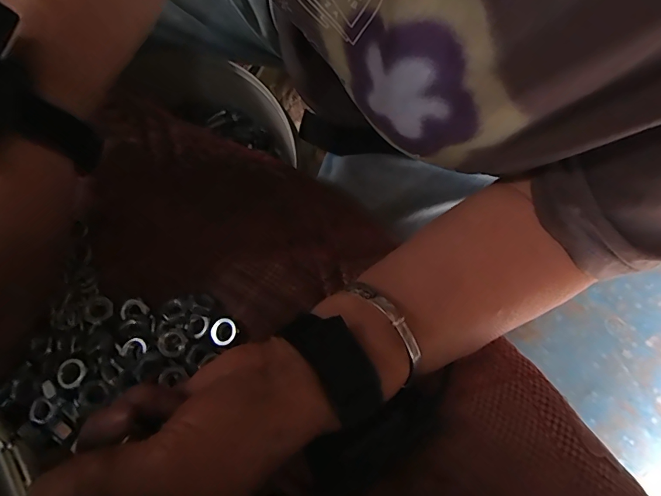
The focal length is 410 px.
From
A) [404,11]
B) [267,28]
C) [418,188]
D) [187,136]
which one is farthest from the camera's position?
[267,28]

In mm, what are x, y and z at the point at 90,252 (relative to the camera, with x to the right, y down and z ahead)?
(-150, 2, 251)

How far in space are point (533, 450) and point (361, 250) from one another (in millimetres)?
152

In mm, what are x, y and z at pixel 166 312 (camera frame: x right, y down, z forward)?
(-99, 39, 246)

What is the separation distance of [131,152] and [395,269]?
0.196 meters

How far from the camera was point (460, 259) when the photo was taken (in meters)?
0.239

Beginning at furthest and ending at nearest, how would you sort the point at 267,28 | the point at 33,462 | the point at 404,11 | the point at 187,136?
1. the point at 267,28
2. the point at 187,136
3. the point at 33,462
4. the point at 404,11

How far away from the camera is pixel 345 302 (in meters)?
0.227

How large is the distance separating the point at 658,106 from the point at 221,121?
45.7 cm

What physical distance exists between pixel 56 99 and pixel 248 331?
160 mm

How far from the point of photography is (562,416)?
9.22 inches

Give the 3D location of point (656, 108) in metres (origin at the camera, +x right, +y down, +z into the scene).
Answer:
(0.132, -0.057, 0.170)

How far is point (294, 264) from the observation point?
0.894 ft

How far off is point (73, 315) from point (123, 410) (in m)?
0.090

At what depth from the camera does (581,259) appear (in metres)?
0.240

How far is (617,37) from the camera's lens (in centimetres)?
15.9

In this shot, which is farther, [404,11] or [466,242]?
[466,242]

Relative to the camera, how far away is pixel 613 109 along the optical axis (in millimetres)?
186

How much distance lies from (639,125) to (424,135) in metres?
0.106

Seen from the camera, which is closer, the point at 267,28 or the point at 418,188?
the point at 418,188

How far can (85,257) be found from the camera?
25.0 centimetres

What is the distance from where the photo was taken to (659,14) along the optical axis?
5.78 inches

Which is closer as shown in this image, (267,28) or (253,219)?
(253,219)
